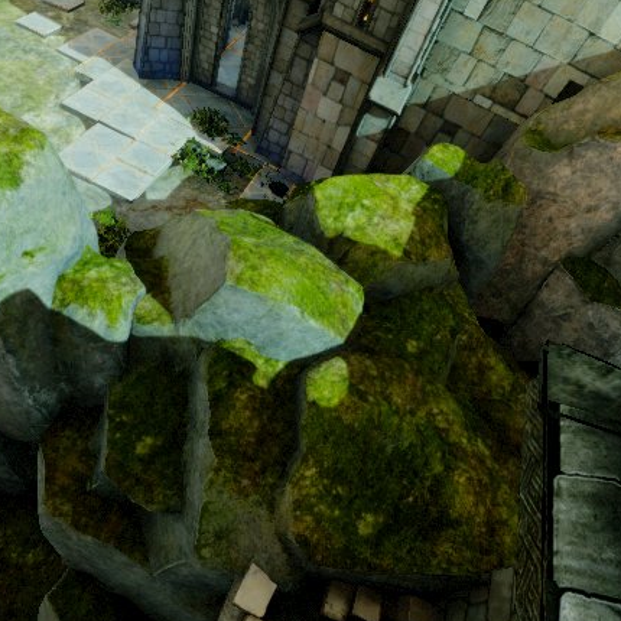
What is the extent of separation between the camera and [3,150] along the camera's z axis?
16.5 feet

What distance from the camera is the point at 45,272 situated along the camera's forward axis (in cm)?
546

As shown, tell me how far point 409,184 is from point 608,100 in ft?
12.9

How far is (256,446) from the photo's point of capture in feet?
17.7

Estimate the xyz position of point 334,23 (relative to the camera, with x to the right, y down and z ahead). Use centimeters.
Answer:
(49, -640, 1132)

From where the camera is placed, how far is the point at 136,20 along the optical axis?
57.1 feet

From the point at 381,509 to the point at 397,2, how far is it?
34.6ft

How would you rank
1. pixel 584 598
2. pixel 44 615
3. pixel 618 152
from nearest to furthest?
pixel 584 598
pixel 44 615
pixel 618 152

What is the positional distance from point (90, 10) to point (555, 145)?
16.4 m

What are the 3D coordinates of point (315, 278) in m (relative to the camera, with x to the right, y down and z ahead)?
(0.05, -0.41, 6.45)

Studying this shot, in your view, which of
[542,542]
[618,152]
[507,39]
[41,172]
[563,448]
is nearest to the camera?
[542,542]

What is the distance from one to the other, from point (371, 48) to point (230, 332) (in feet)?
28.3

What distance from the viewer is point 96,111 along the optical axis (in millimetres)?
13611

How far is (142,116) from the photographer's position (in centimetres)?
1411

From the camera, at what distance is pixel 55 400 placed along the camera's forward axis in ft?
20.8

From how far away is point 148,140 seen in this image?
532 inches

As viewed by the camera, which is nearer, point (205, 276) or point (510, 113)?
point (205, 276)

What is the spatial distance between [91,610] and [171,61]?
15.3 metres

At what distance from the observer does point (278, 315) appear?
5.94m

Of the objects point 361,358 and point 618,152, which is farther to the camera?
point 618,152

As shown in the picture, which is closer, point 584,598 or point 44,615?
point 584,598

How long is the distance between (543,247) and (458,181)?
2.48 meters

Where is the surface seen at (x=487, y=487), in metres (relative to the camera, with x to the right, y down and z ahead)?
(2.15, 2.18, 5.58)
